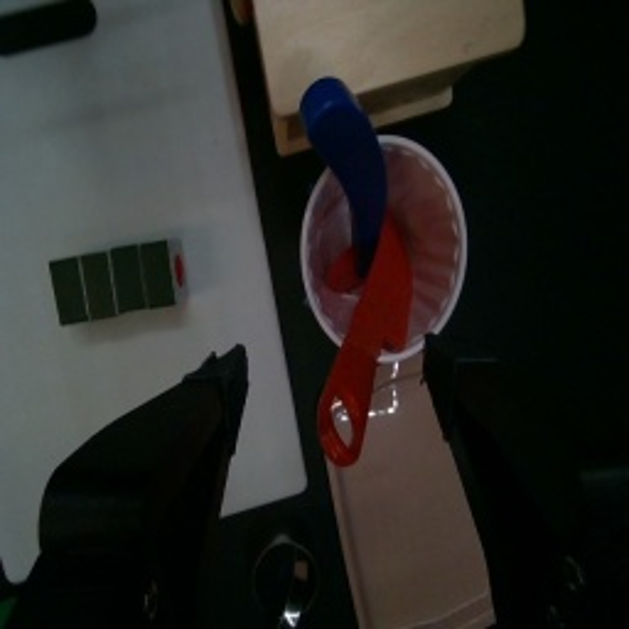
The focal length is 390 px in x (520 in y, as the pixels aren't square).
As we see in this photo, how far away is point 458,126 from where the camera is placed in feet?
1.120

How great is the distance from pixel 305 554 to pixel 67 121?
0.347 m

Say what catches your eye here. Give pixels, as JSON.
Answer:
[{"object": "red knife", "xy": [364, 369]}]

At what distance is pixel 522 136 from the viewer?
0.347 meters

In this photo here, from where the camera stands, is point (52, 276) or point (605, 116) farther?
point (605, 116)

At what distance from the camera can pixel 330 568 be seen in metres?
0.372

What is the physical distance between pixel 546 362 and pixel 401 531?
188 mm

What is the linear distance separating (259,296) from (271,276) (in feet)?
0.056

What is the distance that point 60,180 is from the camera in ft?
1.051

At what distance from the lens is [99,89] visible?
31.6cm

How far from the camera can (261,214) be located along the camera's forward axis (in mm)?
338

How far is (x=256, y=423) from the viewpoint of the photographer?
355 millimetres

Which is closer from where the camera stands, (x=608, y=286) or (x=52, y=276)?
(x=52, y=276)

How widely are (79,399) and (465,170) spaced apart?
1.240 feet

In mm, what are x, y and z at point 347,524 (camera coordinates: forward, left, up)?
(368, -29, -151)

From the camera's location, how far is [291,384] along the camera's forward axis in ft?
1.161

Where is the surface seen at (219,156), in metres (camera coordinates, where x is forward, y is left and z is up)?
(0.330, 0.084, 0.103)
